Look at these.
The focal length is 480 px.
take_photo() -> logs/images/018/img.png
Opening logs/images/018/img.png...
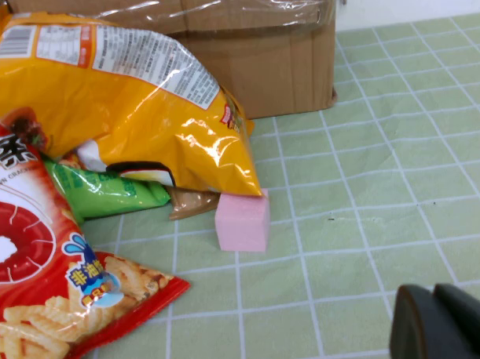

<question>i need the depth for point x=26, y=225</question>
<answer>30.0 centimeters</answer>
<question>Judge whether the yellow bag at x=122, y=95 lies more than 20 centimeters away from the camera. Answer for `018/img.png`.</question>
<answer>yes</answer>
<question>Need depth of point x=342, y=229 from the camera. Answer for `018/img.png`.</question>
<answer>37.7 centimeters</answer>
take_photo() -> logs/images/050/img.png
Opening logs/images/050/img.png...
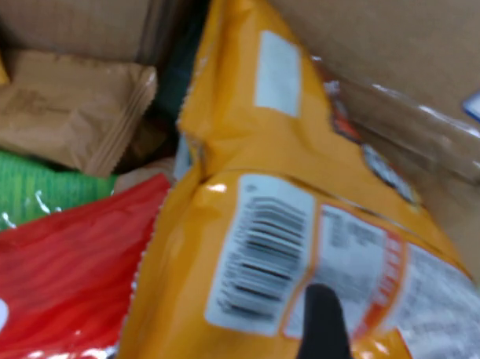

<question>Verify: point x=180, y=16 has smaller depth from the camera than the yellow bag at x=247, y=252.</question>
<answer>no</answer>
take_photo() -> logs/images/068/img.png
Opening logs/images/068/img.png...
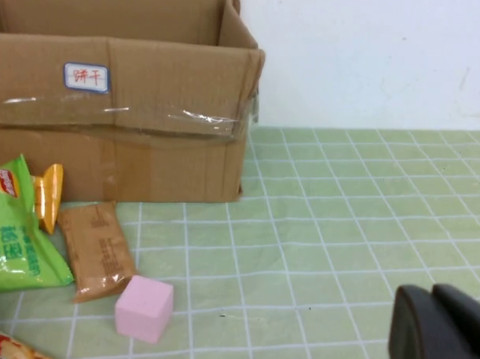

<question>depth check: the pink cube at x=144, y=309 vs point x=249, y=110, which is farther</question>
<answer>point x=249, y=110</answer>
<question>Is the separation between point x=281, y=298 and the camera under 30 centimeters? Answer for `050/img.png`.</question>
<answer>yes</answer>
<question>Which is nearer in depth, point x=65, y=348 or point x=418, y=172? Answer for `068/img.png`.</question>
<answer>point x=65, y=348</answer>
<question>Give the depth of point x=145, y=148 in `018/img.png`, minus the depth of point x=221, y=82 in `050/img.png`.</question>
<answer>19.3 centimeters</answer>
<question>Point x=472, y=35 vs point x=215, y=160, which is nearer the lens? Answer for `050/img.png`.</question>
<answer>point x=215, y=160</answer>
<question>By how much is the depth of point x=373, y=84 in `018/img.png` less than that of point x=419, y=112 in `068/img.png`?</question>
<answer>20.2 centimeters</answer>
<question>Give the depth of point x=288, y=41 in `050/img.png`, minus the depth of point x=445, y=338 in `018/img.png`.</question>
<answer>9.6 centimeters</answer>
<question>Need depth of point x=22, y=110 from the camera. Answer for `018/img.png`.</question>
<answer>31.4 centimeters</answer>
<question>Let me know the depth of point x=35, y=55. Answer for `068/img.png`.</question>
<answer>42.2 centimeters</answer>
